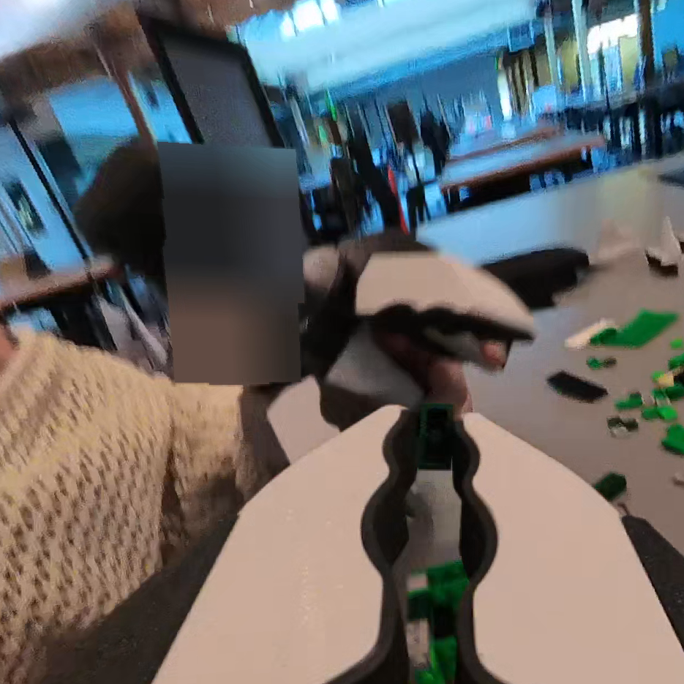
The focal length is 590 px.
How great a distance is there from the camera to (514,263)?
0.777 m

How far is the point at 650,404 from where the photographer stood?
0.354 meters

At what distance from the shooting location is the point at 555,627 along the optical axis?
2.60 inches

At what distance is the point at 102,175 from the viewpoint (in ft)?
0.817

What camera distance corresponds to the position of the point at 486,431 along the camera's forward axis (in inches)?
4.43

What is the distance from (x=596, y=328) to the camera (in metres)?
0.495

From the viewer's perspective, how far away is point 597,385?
39.4cm

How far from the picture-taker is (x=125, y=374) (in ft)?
1.367
